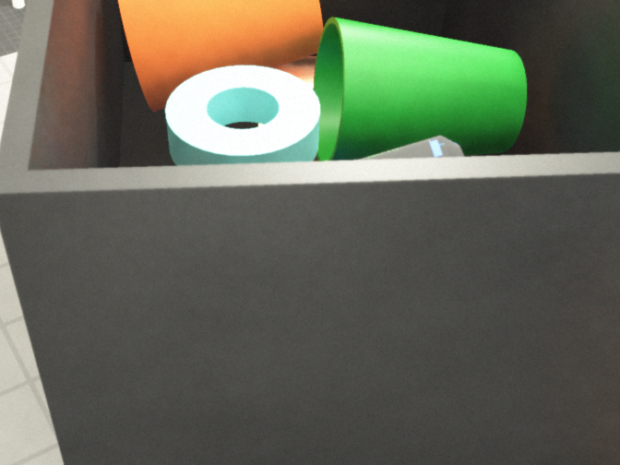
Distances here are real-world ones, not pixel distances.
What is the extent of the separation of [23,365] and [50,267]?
218 mm

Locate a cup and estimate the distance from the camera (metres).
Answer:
[413, 91], 0.425 metres

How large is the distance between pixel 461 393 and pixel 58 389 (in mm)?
155

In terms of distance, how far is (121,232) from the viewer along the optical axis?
0.255m

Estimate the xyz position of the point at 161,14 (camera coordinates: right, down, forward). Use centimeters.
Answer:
(-7.7, -11.3, 44.5)

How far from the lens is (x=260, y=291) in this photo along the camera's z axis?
0.282 meters

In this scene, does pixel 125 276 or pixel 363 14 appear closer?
pixel 125 276

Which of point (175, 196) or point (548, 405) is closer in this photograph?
point (175, 196)

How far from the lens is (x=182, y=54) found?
45.4 centimetres

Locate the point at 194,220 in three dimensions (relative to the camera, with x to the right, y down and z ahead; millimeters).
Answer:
(-34, -3, 255)

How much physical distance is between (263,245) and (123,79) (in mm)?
398

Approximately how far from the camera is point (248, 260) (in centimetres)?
27.1

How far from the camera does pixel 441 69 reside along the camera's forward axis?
43.1 centimetres

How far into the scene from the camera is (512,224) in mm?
274

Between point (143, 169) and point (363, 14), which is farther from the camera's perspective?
point (363, 14)

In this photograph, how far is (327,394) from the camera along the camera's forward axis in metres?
0.332

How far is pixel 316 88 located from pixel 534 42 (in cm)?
12.5

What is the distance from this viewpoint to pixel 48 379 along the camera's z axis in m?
0.304
